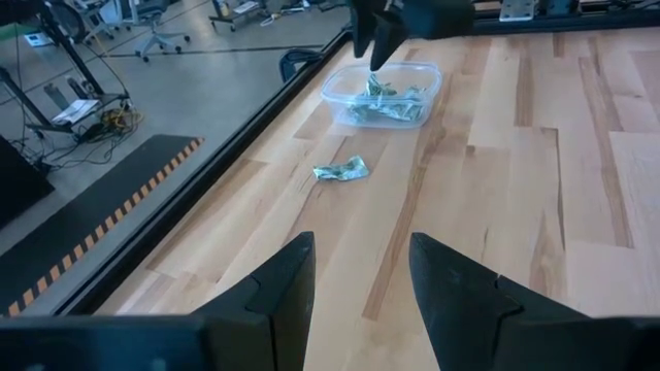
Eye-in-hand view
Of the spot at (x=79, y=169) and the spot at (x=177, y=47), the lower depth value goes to the spot at (x=79, y=169).
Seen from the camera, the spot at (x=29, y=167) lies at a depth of 202 centimetres.
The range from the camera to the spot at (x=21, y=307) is 147 centimetres.
